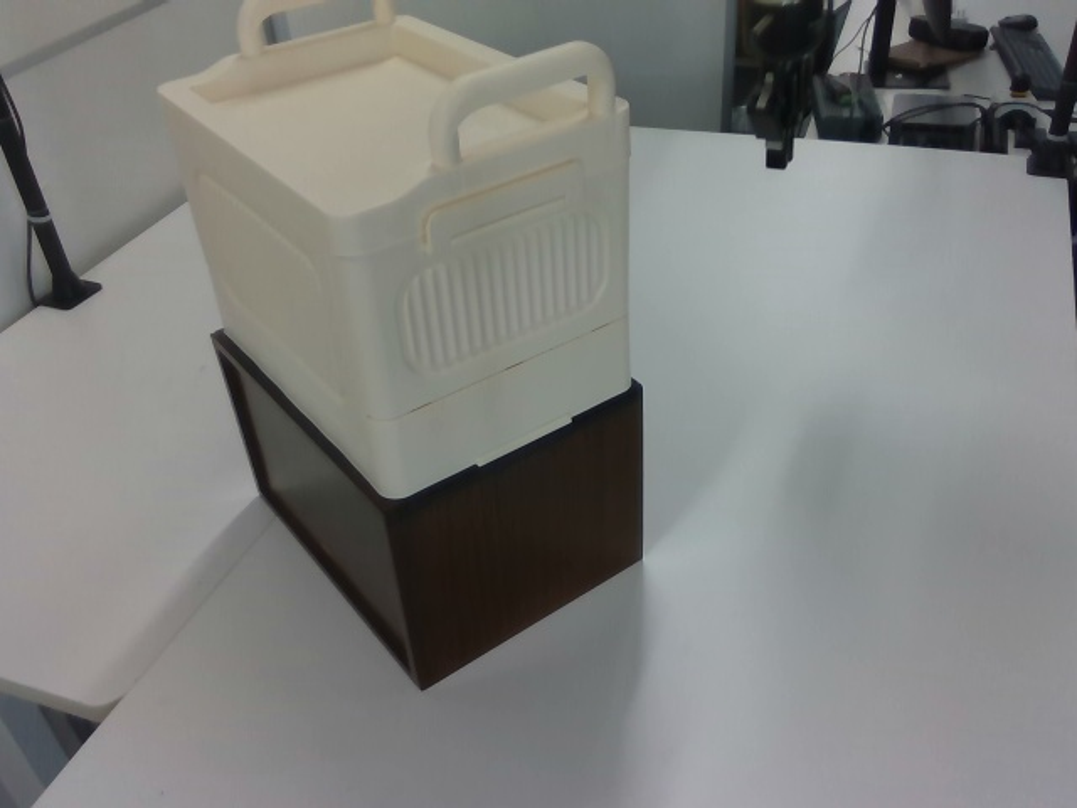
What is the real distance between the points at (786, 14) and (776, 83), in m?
0.064
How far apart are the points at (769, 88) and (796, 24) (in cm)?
6.3
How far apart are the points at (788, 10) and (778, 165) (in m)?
0.164
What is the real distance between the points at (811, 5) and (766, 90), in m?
0.083
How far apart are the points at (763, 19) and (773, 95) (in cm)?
7.7
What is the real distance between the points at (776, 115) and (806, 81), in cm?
9.4
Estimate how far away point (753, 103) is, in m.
0.986
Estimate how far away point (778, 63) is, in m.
0.973
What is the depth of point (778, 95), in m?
0.995
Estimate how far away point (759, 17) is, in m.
0.955
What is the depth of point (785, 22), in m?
0.947
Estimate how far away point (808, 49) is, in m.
0.968
